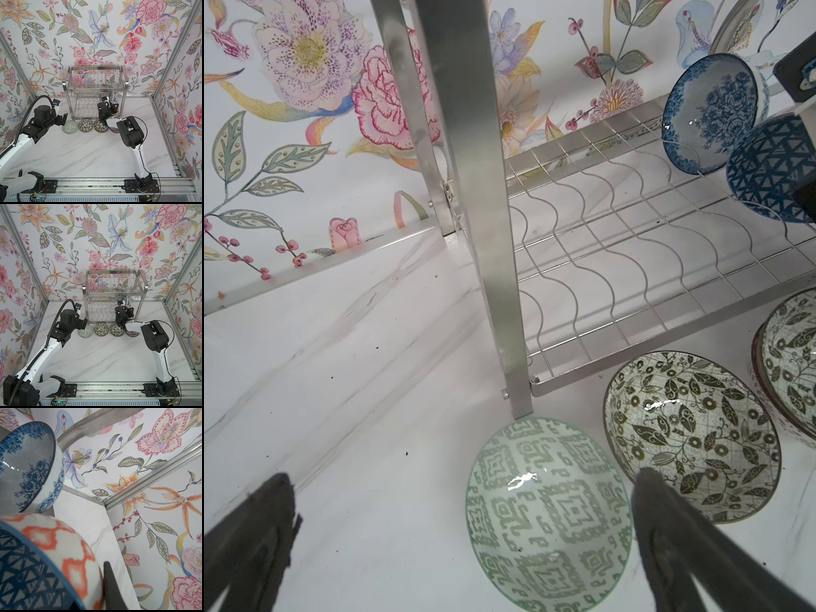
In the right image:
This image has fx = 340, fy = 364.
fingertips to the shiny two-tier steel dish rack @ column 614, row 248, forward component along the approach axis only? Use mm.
304 millimetres

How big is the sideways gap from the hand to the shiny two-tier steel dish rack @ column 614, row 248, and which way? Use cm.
Right by 17 centimetres

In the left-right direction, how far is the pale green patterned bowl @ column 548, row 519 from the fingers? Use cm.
Right by 7 centimetres

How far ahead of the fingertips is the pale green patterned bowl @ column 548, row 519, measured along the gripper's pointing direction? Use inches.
5 inches

